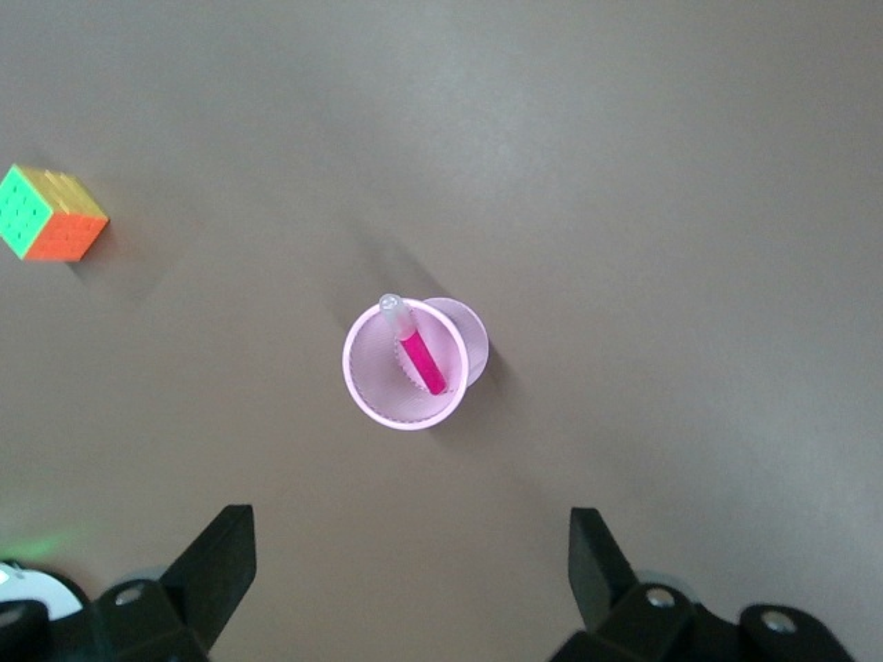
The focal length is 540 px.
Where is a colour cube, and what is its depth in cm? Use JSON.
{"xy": [51, 215], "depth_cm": 46.8}
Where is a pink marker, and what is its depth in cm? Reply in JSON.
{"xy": [421, 362], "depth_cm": 39.7}
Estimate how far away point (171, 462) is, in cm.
53.9
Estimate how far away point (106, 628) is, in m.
0.10
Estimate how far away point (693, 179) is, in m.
0.39
